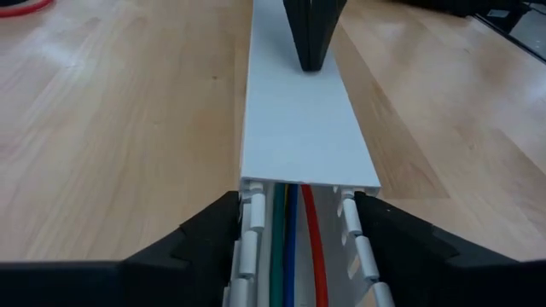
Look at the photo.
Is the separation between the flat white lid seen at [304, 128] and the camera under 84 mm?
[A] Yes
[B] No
B
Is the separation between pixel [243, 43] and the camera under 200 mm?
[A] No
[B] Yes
A
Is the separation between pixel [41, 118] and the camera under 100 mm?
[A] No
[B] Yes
A
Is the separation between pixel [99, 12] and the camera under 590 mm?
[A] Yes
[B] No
A
